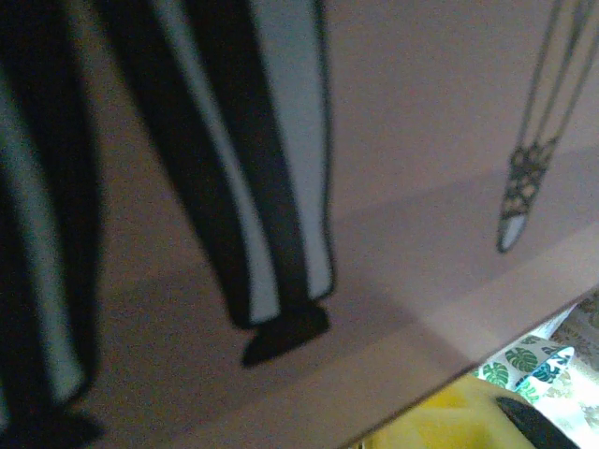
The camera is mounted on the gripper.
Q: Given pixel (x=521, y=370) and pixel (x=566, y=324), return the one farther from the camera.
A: pixel (x=566, y=324)
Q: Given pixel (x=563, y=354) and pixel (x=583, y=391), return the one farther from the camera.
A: pixel (x=583, y=391)
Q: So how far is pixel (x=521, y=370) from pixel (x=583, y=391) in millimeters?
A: 291
